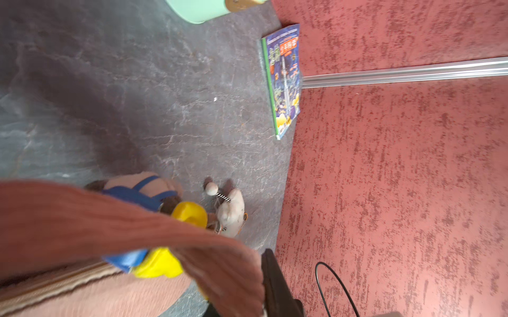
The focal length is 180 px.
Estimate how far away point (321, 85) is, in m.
0.743
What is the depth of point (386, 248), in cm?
56.7
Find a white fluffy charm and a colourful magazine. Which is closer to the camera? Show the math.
White fluffy charm: pixel (231, 216), depth ≈ 33.3 cm
Colourful magazine: pixel (279, 43), depth ≈ 47.6 cm
Compare the depths: 33.3 < 47.6
Closer: white fluffy charm
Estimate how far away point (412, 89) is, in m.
0.600
